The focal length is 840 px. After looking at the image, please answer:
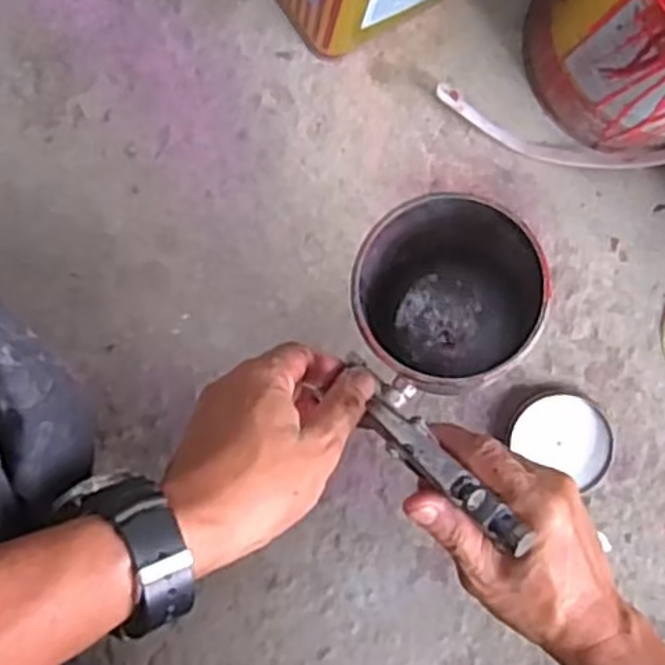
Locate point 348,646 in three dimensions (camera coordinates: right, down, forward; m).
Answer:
(0.015, 0.224, 0.618)

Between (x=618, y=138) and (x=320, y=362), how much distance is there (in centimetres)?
28.9

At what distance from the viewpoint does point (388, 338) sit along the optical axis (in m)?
0.43

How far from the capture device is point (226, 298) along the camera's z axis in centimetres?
61.0

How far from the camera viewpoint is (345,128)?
1.984 ft

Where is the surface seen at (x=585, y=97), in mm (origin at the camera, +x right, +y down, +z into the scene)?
(174, -162, 553)

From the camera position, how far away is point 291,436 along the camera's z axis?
1.259 ft

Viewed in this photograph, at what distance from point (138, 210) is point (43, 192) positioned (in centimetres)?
6.4

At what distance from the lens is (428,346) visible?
0.44m

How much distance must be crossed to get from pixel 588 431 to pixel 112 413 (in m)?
0.34

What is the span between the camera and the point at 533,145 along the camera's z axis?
607 millimetres

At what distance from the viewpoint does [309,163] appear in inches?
23.89

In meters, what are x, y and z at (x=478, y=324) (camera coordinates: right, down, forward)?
(0.079, -0.005, 0.443)

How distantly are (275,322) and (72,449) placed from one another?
268mm

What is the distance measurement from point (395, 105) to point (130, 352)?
10.18 inches

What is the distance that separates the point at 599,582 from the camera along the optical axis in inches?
16.92

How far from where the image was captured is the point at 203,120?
0.61 metres
